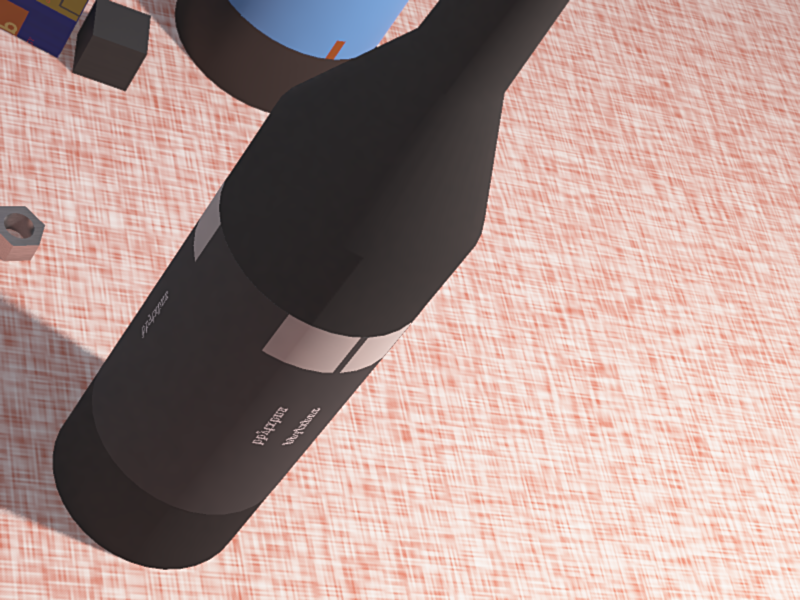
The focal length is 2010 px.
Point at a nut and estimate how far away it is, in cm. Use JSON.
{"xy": [25, 228], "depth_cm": 78.4}
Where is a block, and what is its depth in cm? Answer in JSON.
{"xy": [111, 44], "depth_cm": 84.3}
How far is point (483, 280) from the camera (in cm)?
90.3
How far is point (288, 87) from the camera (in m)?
0.888
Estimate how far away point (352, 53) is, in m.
0.883
